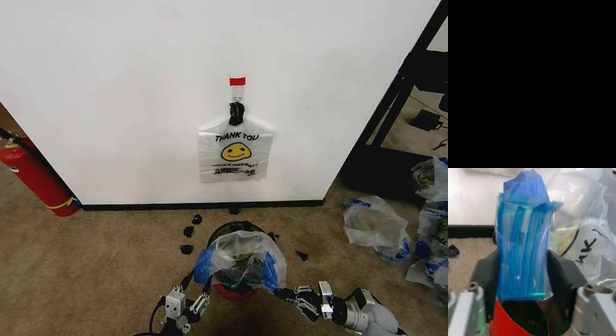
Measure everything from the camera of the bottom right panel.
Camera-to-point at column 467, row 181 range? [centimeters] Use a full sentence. In this image, the depth of the point at column 467, row 181 is roughly 47.4 cm.
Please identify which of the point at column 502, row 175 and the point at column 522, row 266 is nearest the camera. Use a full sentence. Comparing how far the point at column 502, row 175 and the point at column 522, row 266 are from the camera, the nearer is the point at column 522, row 266.
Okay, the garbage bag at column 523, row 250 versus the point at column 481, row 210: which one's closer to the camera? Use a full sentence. Weighing the garbage bag at column 523, row 250 against the point at column 481, row 210 for camera distance, the nearer is the garbage bag at column 523, row 250.
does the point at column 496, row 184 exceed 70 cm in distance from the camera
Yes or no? No.
